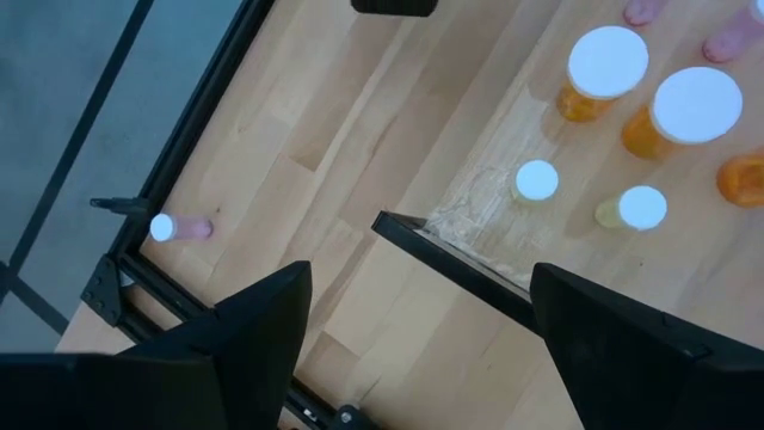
From the viewpoint of the camera, is the stray bottle at <609, 59> to the right or left of the small pink bottle at <741, 31>? Return JSON. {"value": "left"}
If the gripper travels 0.083 m the way it's pointing, do its fingertips stop short of the point level with the stray bottle at <609, 59>? Return JSON. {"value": true}
Determine whether a 0.1 m forward translation of the gripper moves the fingertips beyond the point level with the small pink bottle at <741, 31>. Return JSON. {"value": false}
